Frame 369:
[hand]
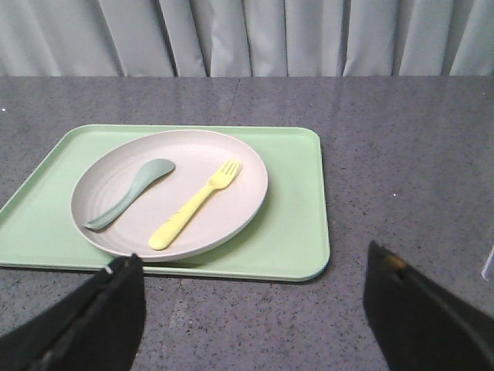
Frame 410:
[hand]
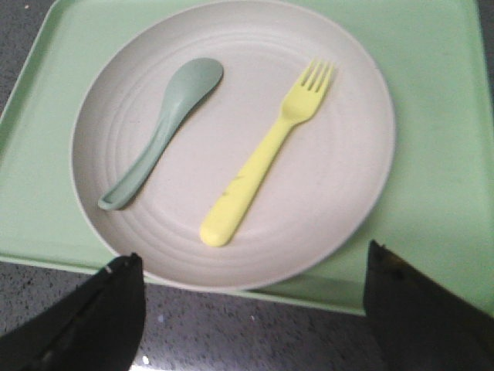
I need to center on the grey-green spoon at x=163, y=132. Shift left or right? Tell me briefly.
Left for the grey-green spoon at x=163, y=132.
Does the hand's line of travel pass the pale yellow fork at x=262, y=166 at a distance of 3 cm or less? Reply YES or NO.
YES
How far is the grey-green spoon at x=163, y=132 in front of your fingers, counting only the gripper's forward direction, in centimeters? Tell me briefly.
I'd say 18.4 cm.
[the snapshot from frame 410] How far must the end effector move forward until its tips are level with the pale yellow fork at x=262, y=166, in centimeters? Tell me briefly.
15.3 cm from the fingertips.
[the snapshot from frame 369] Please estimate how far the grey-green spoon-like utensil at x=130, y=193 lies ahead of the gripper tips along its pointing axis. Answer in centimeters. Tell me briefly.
32.9 cm or so.
